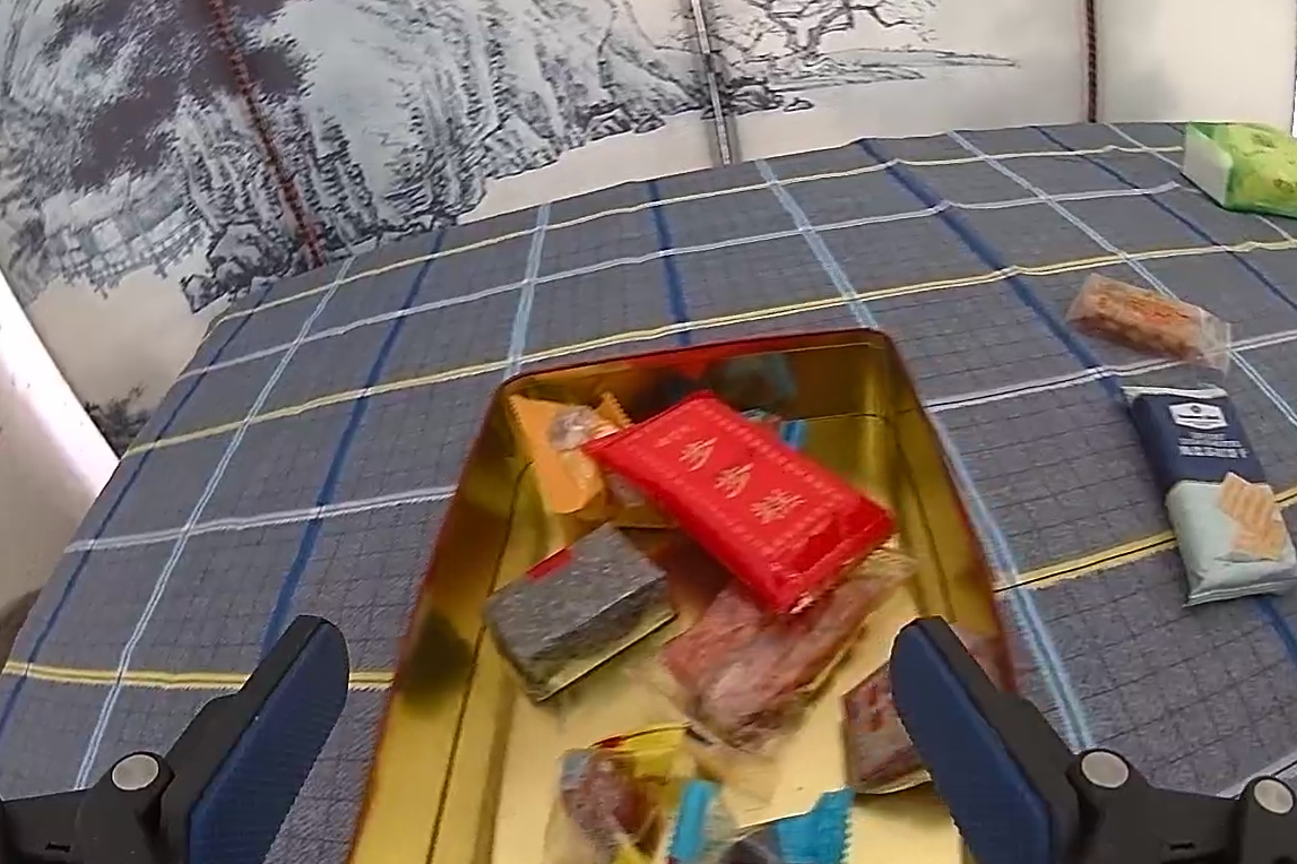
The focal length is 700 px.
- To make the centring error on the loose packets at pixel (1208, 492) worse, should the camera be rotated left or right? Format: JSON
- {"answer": "left"}
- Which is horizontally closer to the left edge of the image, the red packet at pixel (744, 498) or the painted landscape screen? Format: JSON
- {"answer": "the painted landscape screen"}
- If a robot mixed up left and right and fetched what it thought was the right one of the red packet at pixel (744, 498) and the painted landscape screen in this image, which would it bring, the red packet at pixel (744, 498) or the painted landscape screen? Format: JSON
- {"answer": "the painted landscape screen"}
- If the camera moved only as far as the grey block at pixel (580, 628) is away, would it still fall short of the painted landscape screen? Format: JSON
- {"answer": "yes"}
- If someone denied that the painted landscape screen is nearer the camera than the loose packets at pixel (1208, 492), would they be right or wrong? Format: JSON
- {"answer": "right"}
